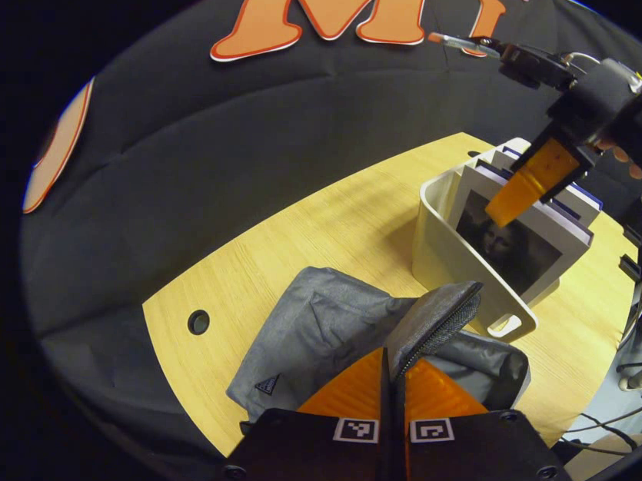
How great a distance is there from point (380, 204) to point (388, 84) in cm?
31.3

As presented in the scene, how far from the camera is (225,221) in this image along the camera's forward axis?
1.588ft

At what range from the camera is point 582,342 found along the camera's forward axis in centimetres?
21.6

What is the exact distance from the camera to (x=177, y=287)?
1.619ft

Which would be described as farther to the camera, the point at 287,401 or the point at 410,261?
the point at 410,261

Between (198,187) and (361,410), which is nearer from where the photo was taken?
(361,410)

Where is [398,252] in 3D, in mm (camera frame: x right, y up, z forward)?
(146, -25, 448)

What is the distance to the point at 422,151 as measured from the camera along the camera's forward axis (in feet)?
2.19

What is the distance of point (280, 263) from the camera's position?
1.566 ft

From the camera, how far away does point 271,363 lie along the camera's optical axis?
329 millimetres

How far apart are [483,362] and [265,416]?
0.32 metres

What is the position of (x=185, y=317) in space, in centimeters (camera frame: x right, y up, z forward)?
(-29.7, -17.1, 44.1)

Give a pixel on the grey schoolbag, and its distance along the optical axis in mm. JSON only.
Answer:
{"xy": [326, 334], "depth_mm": 343}

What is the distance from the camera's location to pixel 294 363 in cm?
32.3

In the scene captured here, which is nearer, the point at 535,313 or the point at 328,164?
the point at 535,313

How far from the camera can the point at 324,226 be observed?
526 millimetres

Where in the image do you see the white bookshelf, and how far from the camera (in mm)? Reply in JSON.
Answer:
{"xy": [445, 250], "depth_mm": 292}

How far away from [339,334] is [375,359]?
0.758 ft

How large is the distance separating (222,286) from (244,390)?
23.5 centimetres
